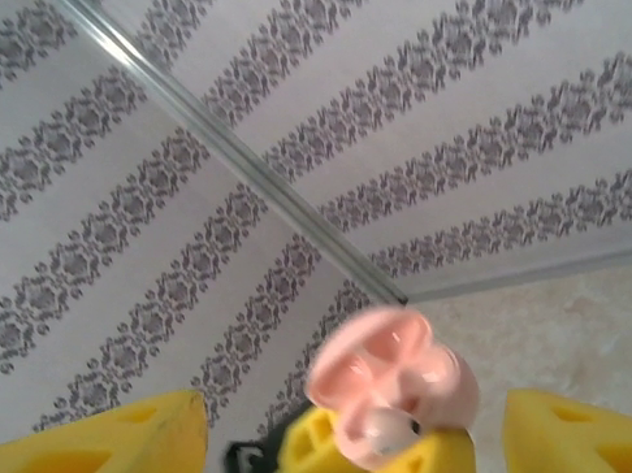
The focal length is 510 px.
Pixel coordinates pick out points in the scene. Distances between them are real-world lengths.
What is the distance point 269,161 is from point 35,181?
35.3cm

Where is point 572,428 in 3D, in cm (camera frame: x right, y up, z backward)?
(3.7, -2.8, -7.2)

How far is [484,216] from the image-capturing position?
725mm

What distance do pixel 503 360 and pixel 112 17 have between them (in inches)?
30.52

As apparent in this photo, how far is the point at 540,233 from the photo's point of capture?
69.5 centimetres

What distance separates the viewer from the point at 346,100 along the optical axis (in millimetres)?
696

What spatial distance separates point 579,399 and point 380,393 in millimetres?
465

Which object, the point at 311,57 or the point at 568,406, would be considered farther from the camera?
the point at 311,57

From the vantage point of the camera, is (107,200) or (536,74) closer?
(536,74)

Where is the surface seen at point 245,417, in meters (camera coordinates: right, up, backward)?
(-0.109, -0.283, -0.815)

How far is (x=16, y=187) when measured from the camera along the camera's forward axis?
71.8cm

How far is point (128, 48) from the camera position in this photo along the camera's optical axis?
82.5 cm

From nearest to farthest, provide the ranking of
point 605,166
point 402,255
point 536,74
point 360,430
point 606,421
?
point 606,421 → point 360,430 → point 536,74 → point 605,166 → point 402,255

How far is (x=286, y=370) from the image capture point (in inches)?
34.22

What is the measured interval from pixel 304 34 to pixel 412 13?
0.16 metres

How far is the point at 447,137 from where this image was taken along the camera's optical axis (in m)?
0.65

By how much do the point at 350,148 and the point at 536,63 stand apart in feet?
1.01

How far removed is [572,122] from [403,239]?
374 millimetres

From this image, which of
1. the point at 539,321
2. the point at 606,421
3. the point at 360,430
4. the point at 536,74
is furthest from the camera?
the point at 539,321

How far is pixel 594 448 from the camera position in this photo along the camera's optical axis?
0.07m

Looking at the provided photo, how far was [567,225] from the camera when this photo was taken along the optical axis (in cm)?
65.7

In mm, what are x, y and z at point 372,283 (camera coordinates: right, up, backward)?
(110, -90, -980)

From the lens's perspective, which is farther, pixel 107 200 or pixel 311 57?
pixel 107 200
